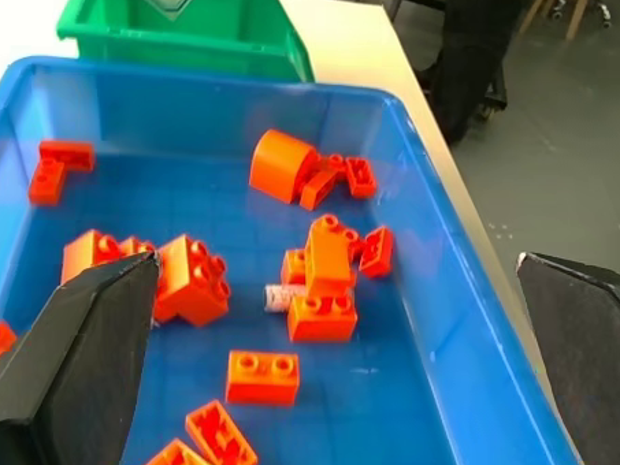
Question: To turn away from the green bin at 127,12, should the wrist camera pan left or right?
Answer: Right.

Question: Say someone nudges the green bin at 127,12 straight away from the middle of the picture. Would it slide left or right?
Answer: Left.

